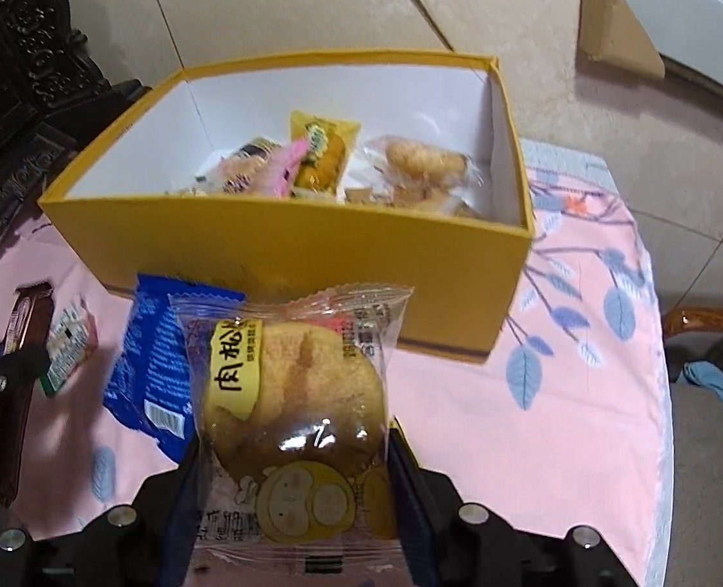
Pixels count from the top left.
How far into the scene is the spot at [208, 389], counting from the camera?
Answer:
~0.099 m.
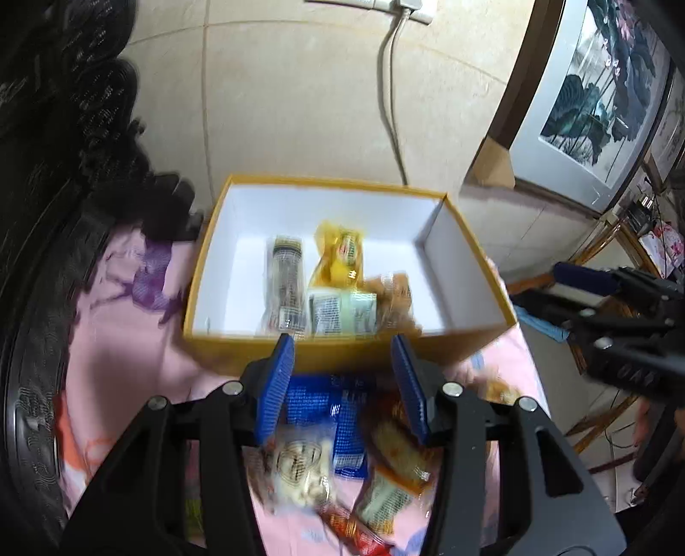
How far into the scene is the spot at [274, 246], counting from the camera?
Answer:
~0.373 m.
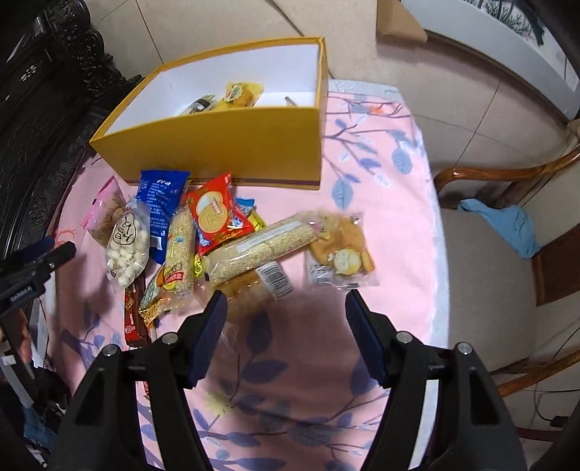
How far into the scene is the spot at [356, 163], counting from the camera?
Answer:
~0.273 m.
